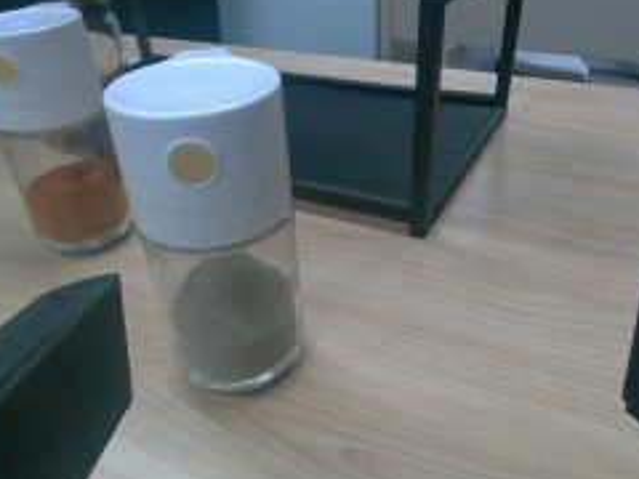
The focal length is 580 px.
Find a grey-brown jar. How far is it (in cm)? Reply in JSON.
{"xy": [216, 227], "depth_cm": 20.6}
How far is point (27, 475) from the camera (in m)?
0.068
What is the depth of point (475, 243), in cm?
35.3
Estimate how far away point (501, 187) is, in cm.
40.8
